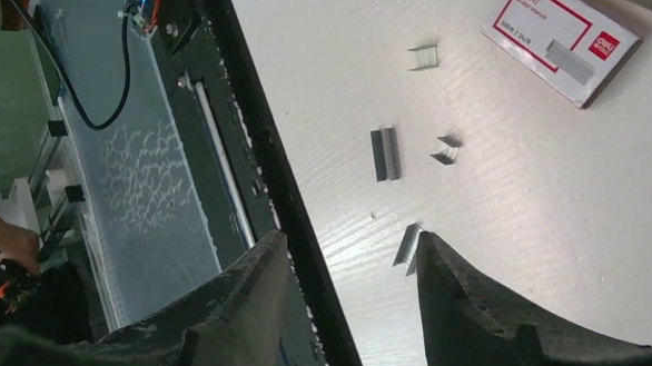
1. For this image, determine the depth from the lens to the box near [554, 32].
227 millimeters
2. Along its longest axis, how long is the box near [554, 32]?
66 millimeters
